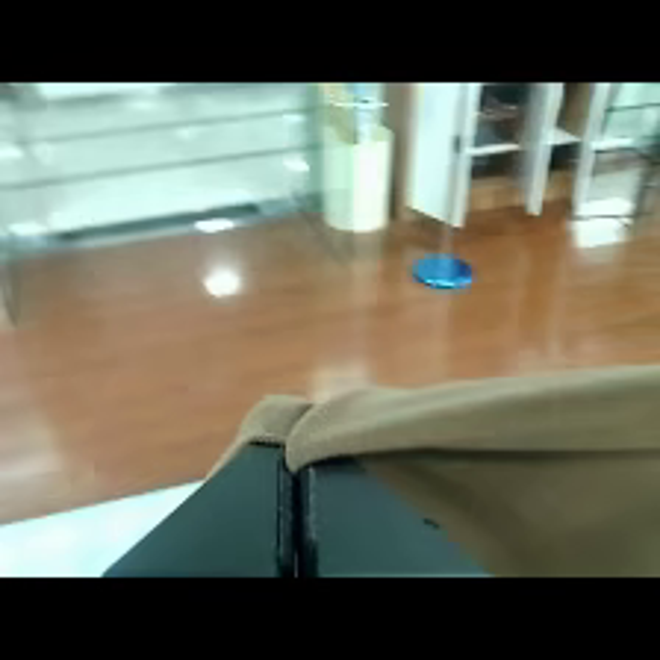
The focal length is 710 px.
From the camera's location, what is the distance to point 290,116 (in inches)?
92.44
